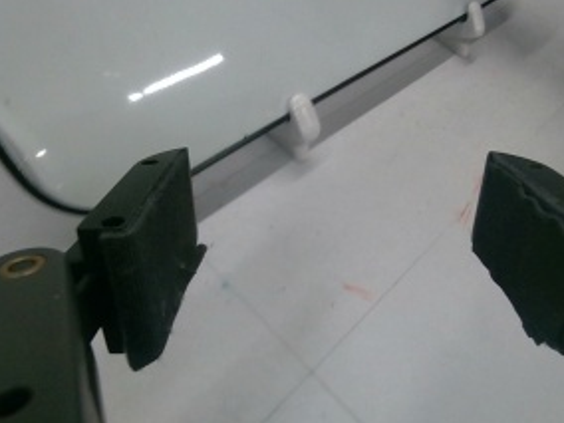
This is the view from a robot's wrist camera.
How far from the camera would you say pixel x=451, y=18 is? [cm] 27.8cm.
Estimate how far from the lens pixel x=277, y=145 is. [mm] That's 232mm.
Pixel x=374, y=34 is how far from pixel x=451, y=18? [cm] Estimated: 8.0cm.
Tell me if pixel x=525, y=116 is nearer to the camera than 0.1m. No
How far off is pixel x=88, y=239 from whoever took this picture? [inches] It's roughly 3.1in from the lens.
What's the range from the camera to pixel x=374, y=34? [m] 0.236m, roughly.
